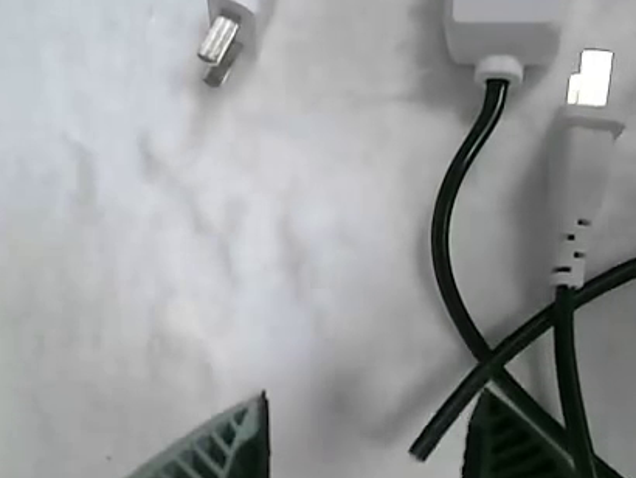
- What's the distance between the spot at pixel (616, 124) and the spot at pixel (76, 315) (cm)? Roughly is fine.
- About 13 centimetres.
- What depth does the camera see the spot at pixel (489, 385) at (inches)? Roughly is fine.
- About 6 inches.
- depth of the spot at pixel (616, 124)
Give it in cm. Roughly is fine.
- About 14 centimetres.
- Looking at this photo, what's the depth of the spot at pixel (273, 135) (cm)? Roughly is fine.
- About 17 centimetres.
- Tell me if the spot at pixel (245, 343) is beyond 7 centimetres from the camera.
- Yes.
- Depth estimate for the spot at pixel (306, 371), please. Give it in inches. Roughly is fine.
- About 6 inches.
